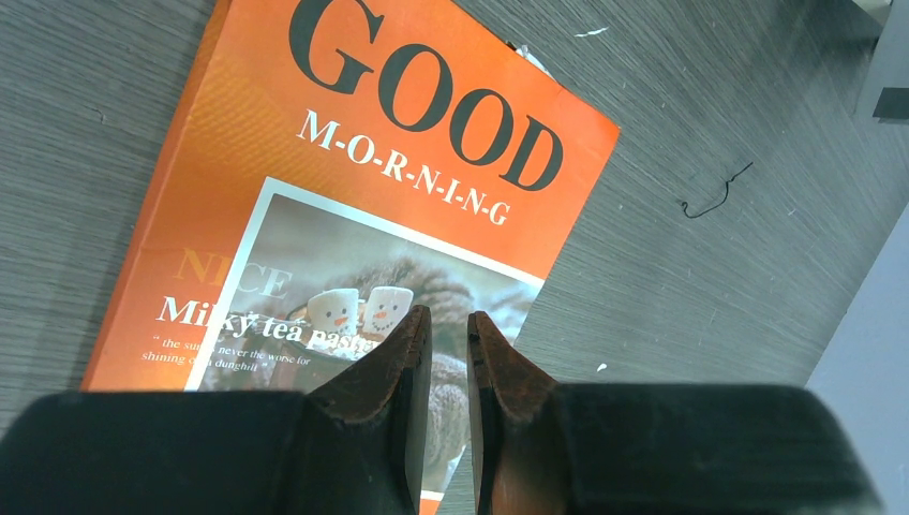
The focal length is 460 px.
From fingertips to the book at <383, 160>, what's the distance (centimetres)? A rough figure will do. Just the number. Answer: 7
